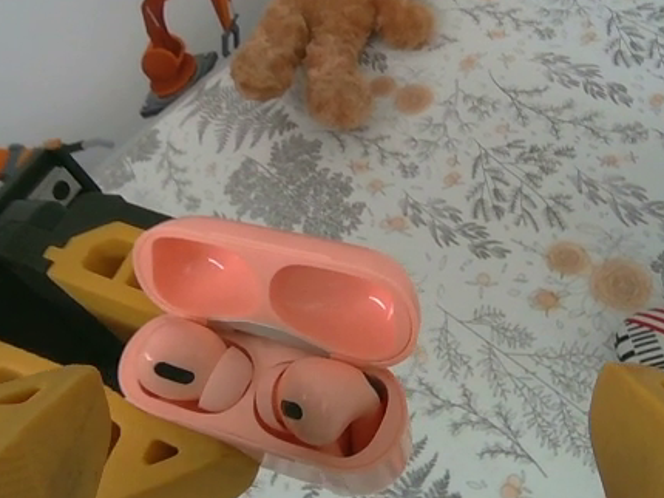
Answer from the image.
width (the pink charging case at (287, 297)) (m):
0.05
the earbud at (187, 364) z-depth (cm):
12
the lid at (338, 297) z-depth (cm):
11
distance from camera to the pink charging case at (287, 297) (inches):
5
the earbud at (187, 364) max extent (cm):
2
